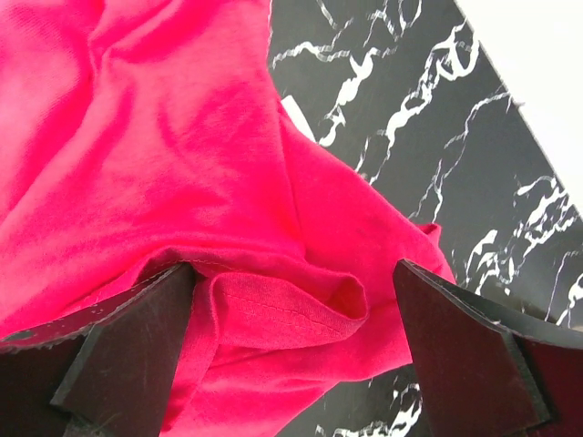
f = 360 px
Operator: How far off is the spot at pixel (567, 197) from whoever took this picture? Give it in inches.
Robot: ~10.5 in
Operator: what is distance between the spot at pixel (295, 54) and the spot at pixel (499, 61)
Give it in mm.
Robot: ~138 mm
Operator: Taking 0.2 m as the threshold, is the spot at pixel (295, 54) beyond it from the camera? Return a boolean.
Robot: False
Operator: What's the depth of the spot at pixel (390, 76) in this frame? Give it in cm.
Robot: ~18.9 cm
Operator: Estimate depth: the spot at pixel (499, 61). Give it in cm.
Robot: ~21.8 cm
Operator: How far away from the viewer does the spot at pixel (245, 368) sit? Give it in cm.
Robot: ~15.0 cm
